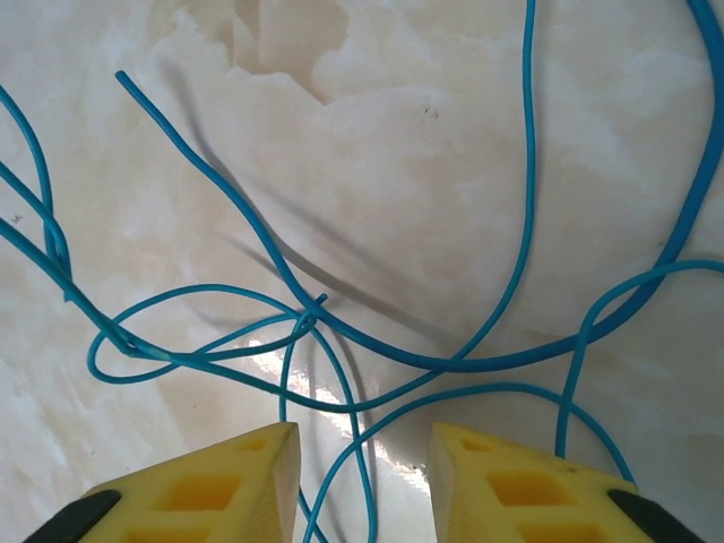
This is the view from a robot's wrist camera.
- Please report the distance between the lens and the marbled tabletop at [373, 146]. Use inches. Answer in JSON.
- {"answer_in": 4.6}
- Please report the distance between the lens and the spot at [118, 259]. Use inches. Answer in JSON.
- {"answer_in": 5.9}
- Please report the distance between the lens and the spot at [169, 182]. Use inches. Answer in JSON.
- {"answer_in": 5.6}
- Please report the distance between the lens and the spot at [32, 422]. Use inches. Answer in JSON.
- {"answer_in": 6.6}
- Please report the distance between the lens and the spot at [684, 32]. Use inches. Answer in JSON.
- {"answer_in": 3.7}
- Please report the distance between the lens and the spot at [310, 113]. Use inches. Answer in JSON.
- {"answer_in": 4.9}
